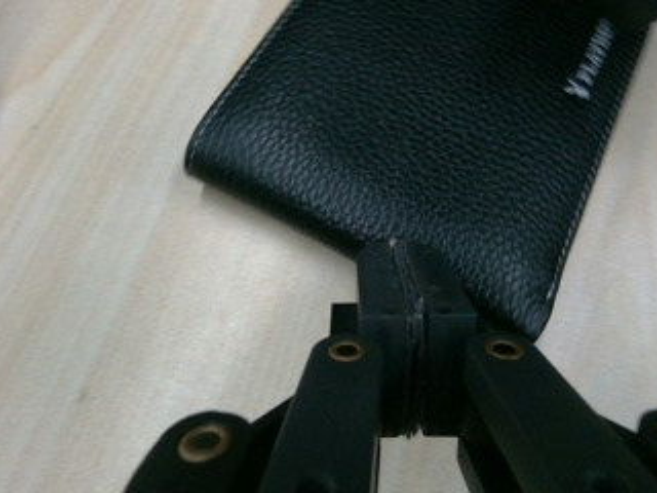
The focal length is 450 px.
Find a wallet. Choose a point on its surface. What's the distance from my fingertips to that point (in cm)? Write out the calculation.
Where the fingertips would meet: pixel (399, 276), depth ≈ 11.4 cm
Wallet: pixel (407, 120), depth ≈ 12.9 cm
Forward = object depth - fingertip depth = 12.9 - 11.4 = 1.5 cm
Right of the fingertips ≈ 0.4 cm
Down from the fingertips ≈ -4.4 cm
Straight-line distance = sqrt(forward^2 + right^2 + down^2) = sqrt(1.5^2 + 0.4^2 + (-4.4)^2) = 4.7 cm
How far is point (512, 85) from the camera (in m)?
0.136
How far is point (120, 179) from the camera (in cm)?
12.8
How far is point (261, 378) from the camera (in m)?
0.114
